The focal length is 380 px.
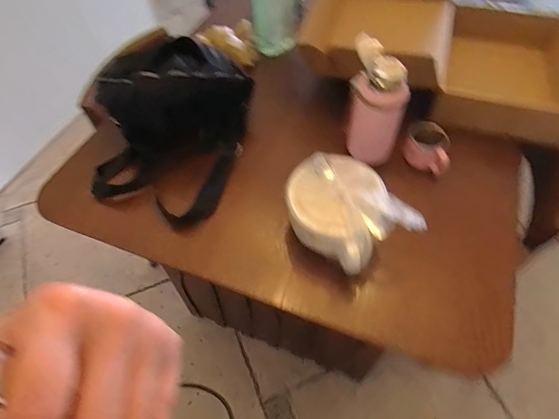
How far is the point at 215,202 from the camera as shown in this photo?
684mm

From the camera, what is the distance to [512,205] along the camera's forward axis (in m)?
0.638

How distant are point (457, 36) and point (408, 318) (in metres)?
0.751

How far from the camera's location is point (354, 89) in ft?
2.131

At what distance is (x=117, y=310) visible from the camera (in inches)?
6.76

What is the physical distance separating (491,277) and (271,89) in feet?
2.357

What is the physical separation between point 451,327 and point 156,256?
1.567 ft

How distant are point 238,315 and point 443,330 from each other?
835mm

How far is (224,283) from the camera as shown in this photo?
2.047ft

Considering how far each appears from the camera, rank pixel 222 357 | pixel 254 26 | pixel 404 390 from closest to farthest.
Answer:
pixel 254 26, pixel 404 390, pixel 222 357

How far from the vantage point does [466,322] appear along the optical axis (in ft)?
1.802

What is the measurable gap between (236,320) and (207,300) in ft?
0.386

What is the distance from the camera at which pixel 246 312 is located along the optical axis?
127.1cm

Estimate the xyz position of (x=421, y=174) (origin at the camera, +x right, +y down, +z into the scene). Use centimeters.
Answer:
(27.5, -6.8, 72.9)

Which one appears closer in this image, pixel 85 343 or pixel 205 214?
pixel 85 343

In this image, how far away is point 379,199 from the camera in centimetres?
56.7

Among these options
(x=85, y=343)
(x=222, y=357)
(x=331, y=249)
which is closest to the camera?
(x=85, y=343)

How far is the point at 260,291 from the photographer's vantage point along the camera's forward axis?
1.982ft

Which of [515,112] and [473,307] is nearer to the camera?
[473,307]

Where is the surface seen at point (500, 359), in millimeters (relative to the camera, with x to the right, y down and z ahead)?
(301, 205, 515)

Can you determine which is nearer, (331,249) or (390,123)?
(331,249)

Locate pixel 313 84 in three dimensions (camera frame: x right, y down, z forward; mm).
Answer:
(92, -341, 1030)

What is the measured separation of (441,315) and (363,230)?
0.584 ft
